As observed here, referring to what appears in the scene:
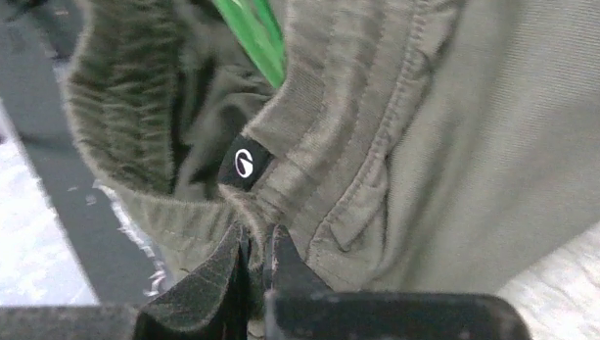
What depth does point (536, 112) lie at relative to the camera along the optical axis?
158mm

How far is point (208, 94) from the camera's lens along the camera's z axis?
214 millimetres

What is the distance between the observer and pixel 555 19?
154 millimetres

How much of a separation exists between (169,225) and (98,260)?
130 mm

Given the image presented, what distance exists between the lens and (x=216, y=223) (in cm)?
14.7

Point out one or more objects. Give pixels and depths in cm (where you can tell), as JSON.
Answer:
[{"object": "hanger", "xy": [240, 6]}, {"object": "olive shorts", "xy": [445, 143], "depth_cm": 17.0}]

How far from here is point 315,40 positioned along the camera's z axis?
160mm

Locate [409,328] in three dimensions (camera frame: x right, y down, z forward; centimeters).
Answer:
(0.8, 1.2, 3.2)

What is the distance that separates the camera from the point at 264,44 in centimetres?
18.2

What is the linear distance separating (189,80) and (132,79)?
0.03m

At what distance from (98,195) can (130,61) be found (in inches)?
3.93

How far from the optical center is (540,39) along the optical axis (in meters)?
0.16

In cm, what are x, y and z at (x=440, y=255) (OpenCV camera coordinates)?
(5.9, 3.6, 18.0)

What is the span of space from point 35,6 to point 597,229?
325 millimetres

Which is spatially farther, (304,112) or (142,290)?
(142,290)

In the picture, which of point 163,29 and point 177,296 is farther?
point 163,29

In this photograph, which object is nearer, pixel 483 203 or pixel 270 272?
pixel 270 272

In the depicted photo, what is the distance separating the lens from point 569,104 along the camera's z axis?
0.15m
